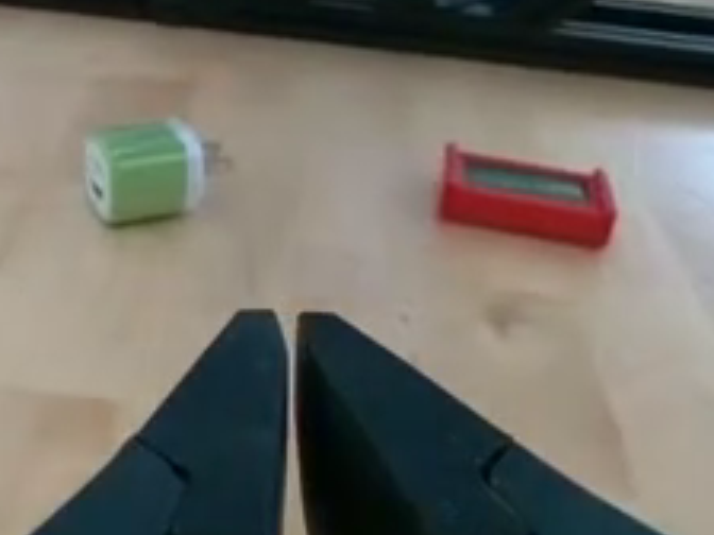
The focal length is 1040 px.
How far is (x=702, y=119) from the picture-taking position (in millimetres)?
513

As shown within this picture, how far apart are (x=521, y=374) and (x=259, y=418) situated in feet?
0.833

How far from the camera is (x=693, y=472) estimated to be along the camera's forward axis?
1.001ft

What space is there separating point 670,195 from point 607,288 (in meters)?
0.085

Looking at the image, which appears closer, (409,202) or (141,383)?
(141,383)

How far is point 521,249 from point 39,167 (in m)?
0.181

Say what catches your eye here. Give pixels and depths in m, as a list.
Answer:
- red block (530, 199): 0.388 m
- small green plug block (141, 173): 0.345 m

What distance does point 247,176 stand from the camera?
39.9 cm

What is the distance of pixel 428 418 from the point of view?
3.26 inches

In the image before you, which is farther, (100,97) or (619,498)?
(100,97)

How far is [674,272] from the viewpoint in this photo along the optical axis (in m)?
0.391

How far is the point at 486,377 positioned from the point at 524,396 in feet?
0.040

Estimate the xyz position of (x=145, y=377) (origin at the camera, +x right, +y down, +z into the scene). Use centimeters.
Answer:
(-6.1, 3.1, 29.5)

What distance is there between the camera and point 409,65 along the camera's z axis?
1.688ft

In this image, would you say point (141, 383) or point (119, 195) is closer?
point (141, 383)

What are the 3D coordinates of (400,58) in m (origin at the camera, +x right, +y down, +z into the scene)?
(0.020, -0.105, 0.521)

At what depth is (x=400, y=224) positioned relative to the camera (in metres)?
0.387

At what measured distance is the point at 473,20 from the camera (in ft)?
1.726
